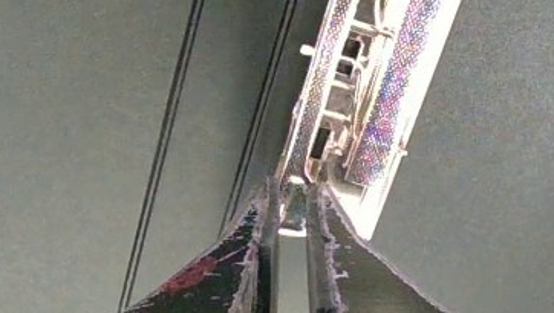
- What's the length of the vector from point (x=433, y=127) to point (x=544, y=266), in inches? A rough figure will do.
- My estimate is 2 in.
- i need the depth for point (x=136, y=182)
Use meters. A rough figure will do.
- 0.17 m or so.
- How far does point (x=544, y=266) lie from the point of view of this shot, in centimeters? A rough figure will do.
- 17 cm, roughly.
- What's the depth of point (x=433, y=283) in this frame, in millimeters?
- Depth: 172 mm.
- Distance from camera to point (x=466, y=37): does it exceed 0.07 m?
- Yes.
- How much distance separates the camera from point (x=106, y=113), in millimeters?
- It's roughly 159 mm from the lens.
